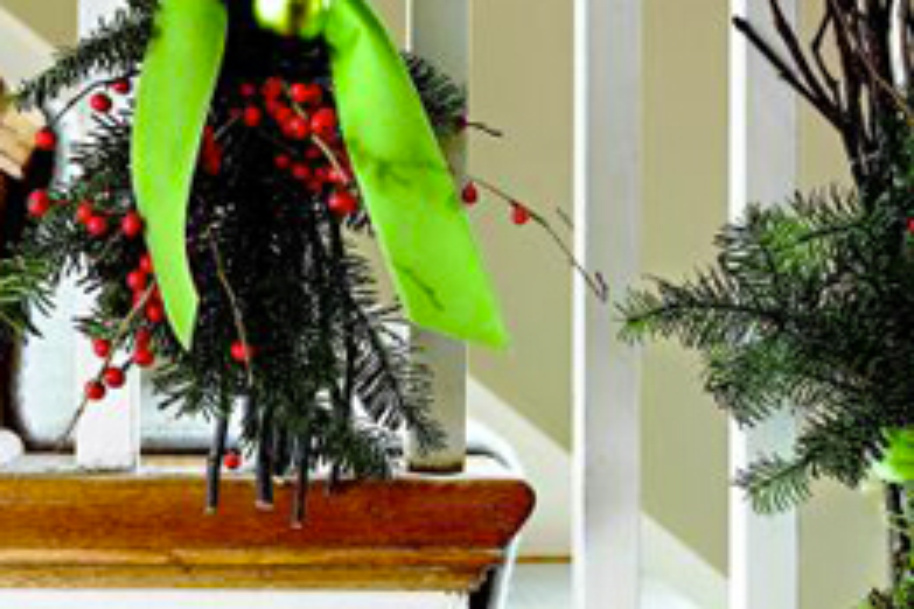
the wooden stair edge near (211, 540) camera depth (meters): 1.86
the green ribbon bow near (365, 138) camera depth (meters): 1.77
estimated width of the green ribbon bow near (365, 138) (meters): 0.16
